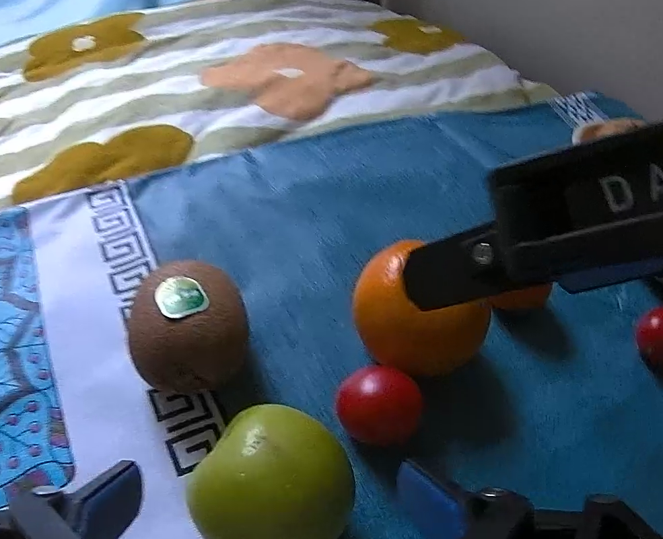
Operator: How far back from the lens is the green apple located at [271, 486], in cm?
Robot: 10.7
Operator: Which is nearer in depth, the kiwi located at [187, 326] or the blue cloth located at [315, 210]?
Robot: kiwi
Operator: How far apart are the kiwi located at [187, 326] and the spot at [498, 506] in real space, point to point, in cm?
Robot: 12.9
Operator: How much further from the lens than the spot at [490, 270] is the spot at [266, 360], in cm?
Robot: 8.8
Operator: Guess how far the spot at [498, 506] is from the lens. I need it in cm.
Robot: 9.2
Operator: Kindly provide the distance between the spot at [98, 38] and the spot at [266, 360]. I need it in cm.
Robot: 100.1
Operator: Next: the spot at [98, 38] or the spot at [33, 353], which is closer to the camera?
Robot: spot at [33, 353]
